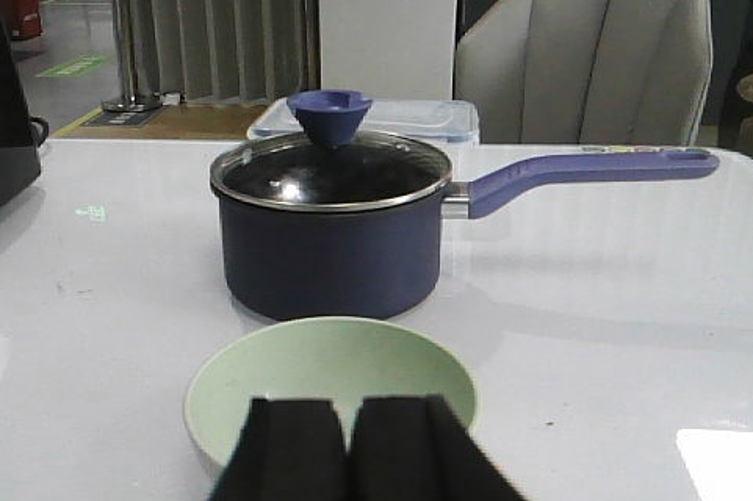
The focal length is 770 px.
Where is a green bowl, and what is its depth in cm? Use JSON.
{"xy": [343, 359], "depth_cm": 42.4}
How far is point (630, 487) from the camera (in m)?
0.383
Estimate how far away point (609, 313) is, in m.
0.540
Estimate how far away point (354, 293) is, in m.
0.513
